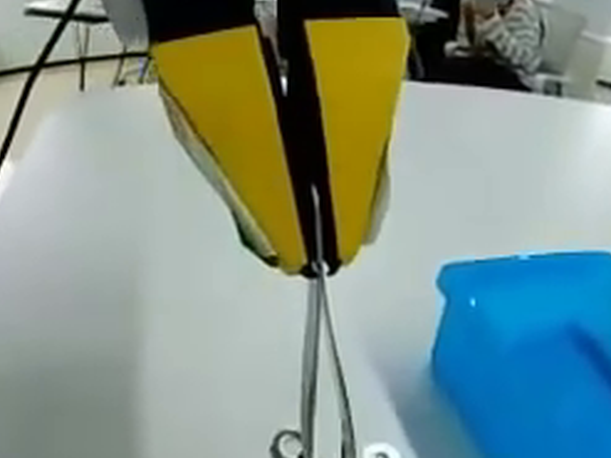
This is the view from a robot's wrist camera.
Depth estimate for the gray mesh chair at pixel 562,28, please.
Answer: 195.7 centimetres.
